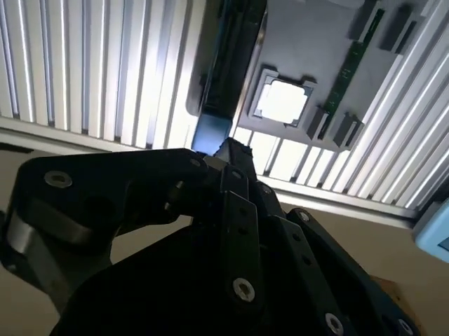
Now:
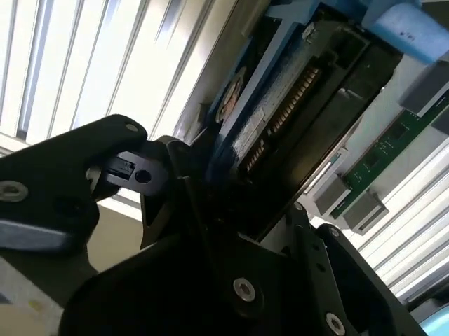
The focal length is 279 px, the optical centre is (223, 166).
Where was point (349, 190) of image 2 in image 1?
[327, 114]
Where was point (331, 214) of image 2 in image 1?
[318, 137]
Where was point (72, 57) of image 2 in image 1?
[107, 66]
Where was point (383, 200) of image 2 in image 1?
[364, 120]
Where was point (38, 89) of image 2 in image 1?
[90, 95]
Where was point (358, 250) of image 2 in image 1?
[359, 169]
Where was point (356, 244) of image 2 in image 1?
[355, 164]
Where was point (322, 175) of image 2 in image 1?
[303, 109]
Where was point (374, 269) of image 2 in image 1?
[379, 184]
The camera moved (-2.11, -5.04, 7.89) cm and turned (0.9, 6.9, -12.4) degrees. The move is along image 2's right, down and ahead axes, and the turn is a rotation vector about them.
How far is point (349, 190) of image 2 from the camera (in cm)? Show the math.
Same point in image 1: (327, 114)
Lens distortion: small
Corrected for the turn = (327, 114) rotated by (-0.9, -6.9, 12.4) degrees = (298, 139)
Disparity in x = 298 - 349 = -51 px
Pixels from centre = 298 - 223 = 75 px
Depth = (focal length * move right - pixels from centre * move ahead) / disparity = (279 * (-2.11) - 75 * 7.89) / (-51) = (-588.69 - 591.75) / (-51) = -1180.44 / (-51) = 23.1 cm
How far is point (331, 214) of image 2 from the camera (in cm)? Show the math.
Same point in image 1: (318, 137)
Lens distortion: small
Corrected for the turn = (318, 137) rotated by (-0.9, -6.9, 12.4) degrees = (285, 159)
Disparity in y = 159 - 214 = -55 px
Pixels from centre = 159 - 166 = -7 px
Depth = (focal length * move down - pixels from centre * move ahead) / disparity = (279 * (-5.04) - (-7) * 7.89) / (-55) = (-1406.16 - (-55.23)) / (-55) = -1350.93 / (-55) = 24.6 cm
